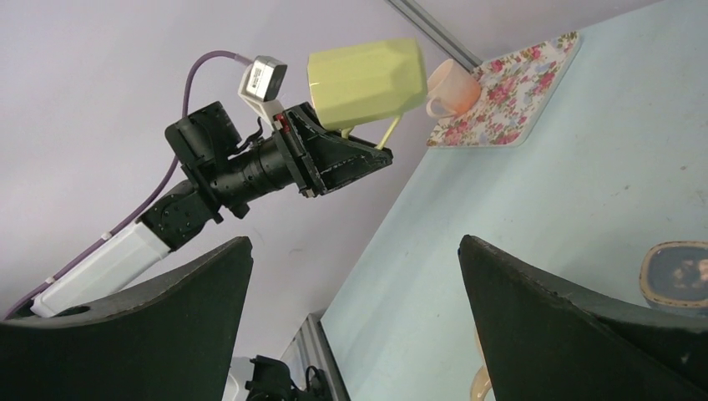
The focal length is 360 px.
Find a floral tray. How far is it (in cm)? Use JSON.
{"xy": [519, 77], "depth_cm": 64.6}
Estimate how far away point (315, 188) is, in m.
0.396
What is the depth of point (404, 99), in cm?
35.1
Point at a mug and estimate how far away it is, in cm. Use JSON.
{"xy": [453, 87], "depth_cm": 71.8}
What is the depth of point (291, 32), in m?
0.764
